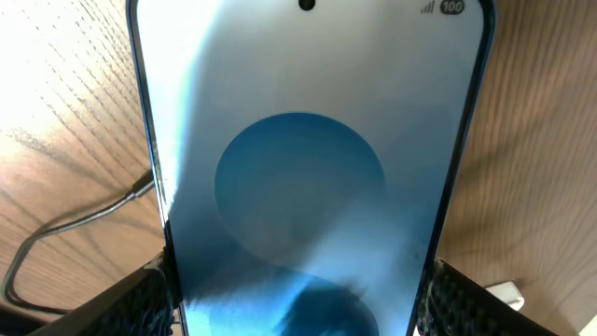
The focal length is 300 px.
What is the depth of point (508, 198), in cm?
28.6
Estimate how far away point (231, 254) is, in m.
0.087
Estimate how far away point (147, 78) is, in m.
0.068
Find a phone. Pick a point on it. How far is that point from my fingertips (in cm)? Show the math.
Where the fingertips would meet: pixel (298, 275), depth ≈ 9.5 cm
Phone: pixel (310, 93), depth ≈ 6.9 cm
Ahead = object depth - fingertip depth = 6.9 - 9.5 = -2.6 cm
Right of the fingertips ≈ 0.3 cm
Down from the fingertips ≈ -5.1 cm
Straight-line distance = sqrt(ahead^2 + right^2 + down^2) = sqrt((-2.6)^2 + 0.3^2 + (-5.1)^2) = 5.7 cm
